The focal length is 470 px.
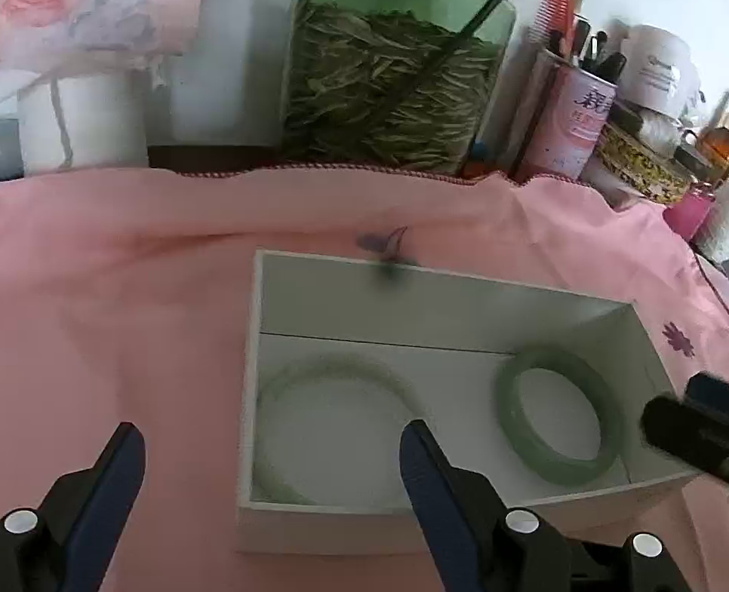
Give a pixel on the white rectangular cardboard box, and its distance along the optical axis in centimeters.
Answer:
(423, 296), 18.9 centimeters

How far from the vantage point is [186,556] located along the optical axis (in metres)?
0.123

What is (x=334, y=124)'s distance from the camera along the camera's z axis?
0.234 m

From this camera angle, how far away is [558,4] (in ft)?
0.930

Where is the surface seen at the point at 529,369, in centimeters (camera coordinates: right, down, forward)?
(8.1, 3.5, 21.5)

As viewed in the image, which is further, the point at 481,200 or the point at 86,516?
the point at 481,200

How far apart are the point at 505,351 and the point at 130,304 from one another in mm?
174

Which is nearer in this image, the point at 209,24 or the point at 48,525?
the point at 48,525

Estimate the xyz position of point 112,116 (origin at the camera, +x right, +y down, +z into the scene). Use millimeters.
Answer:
(-117, -89, 187)

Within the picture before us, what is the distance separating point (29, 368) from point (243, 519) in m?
0.113

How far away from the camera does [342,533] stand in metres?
0.118

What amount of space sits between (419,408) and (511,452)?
0.148 feet

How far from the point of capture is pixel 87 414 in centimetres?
14.3

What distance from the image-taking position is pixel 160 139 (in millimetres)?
288

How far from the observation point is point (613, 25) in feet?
1.012

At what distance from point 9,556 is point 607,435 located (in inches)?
9.27

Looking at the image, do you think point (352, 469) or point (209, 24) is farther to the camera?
point (209, 24)

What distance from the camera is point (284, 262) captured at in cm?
16.9

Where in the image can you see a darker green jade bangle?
(559, 424)
